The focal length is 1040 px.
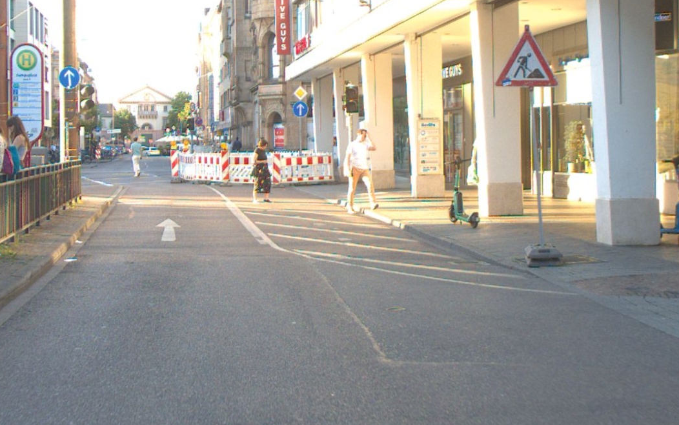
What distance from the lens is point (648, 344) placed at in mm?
8443

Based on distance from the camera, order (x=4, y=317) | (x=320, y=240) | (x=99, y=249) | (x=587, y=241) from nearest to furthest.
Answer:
1. (x=4, y=317)
2. (x=99, y=249)
3. (x=587, y=241)
4. (x=320, y=240)

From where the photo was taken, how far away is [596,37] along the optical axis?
15701mm

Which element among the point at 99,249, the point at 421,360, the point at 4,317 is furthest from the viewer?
the point at 99,249

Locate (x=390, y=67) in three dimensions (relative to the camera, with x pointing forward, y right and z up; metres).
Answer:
(39.60, 1.95, 5.25)

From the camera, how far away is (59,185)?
20.0 metres

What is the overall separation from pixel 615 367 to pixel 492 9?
14.7m

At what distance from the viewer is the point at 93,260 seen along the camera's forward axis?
1382 centimetres

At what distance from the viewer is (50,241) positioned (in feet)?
48.7

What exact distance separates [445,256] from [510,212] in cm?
627

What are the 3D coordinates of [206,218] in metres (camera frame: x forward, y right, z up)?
(21.74, -2.79, -0.13)

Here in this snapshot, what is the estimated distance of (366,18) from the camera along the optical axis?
28.3m

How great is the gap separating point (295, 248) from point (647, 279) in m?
5.74

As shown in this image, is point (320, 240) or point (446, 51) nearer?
point (320, 240)

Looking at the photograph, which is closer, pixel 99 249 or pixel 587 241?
pixel 99 249

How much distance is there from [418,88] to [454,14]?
414 cm

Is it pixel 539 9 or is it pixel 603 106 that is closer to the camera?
pixel 603 106

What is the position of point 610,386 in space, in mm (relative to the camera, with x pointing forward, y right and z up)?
(7023, 1755, -1071)

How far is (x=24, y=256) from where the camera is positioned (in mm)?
12976

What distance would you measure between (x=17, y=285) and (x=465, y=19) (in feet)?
52.6

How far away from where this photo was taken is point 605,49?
15531 mm

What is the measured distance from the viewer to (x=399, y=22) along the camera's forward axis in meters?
24.7

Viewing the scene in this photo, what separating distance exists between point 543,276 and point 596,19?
15.0 feet
